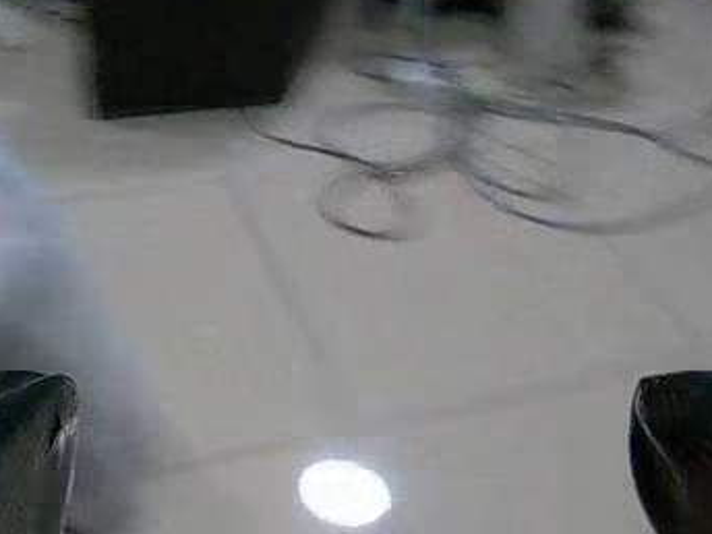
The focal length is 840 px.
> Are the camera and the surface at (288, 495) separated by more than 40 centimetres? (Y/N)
Y
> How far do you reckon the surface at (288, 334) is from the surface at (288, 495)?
around 25.5 centimetres
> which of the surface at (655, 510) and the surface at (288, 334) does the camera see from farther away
the surface at (288, 334)
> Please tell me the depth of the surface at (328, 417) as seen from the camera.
around 102.1 centimetres
